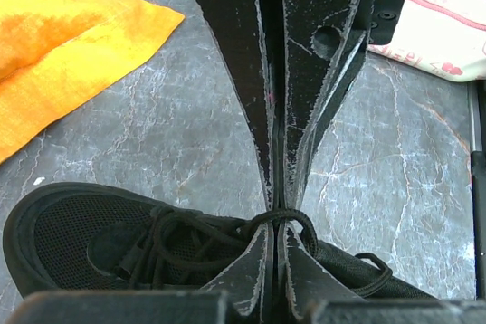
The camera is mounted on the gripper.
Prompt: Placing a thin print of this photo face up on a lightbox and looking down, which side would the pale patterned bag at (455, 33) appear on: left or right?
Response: right

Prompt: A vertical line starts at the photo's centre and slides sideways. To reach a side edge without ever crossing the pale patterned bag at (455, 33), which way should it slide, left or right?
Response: left

